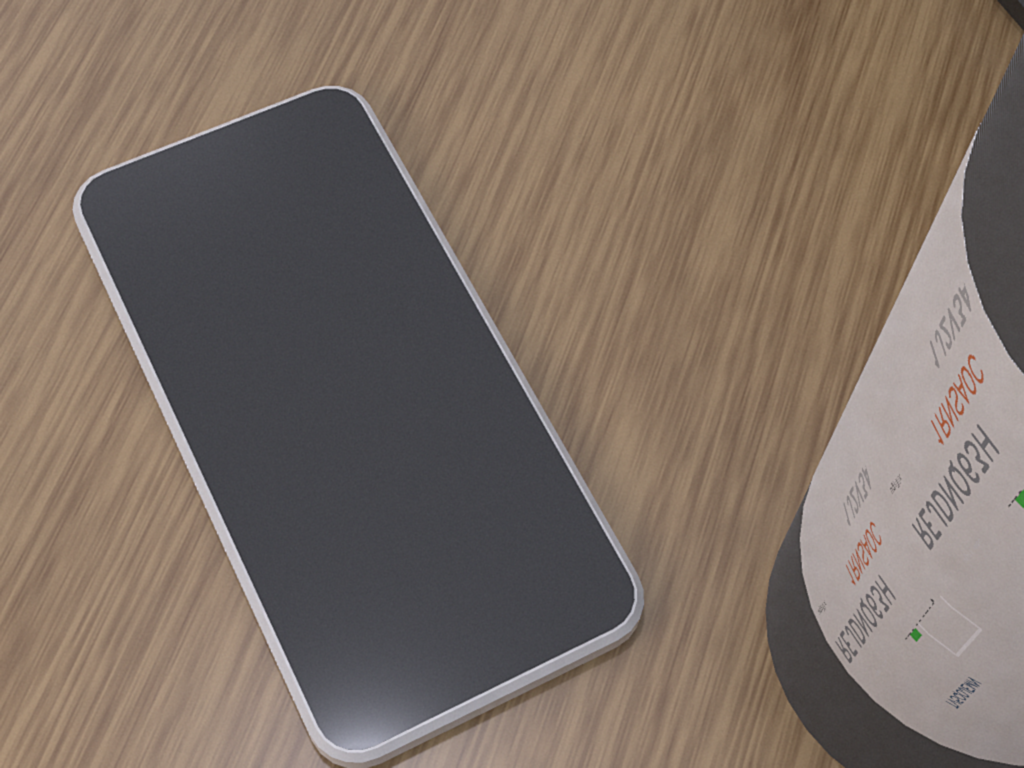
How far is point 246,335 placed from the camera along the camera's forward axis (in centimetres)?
35.2

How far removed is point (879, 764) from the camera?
307mm

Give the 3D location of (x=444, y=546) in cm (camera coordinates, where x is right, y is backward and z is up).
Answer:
(-1.4, -33.1, -3.3)

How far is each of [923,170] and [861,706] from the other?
147 mm

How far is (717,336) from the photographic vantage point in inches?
14.31

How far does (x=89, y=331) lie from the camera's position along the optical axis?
361mm

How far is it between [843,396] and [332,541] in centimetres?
11.7

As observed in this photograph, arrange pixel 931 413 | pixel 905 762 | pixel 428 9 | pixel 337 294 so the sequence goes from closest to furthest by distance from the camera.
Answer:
pixel 931 413, pixel 905 762, pixel 337 294, pixel 428 9

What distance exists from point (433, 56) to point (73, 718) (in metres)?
0.18

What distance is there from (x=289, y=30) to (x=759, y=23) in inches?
4.59

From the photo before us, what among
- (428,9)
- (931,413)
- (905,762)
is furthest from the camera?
(428,9)

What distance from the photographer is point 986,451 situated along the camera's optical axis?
20.7cm

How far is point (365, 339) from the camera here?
1.155 feet

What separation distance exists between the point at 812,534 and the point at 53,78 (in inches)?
8.60

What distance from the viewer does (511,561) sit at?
33.0 centimetres

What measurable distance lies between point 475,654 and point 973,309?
0.498ft

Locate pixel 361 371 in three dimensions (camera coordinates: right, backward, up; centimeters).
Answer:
(-3.2, -34.8, 0.3)

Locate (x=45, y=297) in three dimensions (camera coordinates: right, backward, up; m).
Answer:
(-0.105, -0.364, 0.019)

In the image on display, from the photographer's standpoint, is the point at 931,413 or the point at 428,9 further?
the point at 428,9

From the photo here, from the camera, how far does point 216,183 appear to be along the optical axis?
0.37m

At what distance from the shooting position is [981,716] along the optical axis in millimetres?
264

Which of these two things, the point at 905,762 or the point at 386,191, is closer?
the point at 905,762

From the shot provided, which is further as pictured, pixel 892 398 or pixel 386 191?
pixel 386 191
